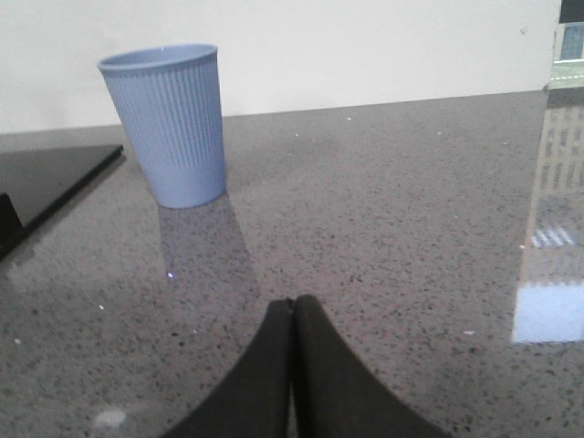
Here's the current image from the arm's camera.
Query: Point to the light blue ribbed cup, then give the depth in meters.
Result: (169, 123), 0.297 m
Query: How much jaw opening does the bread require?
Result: The camera can't see the bread from here.
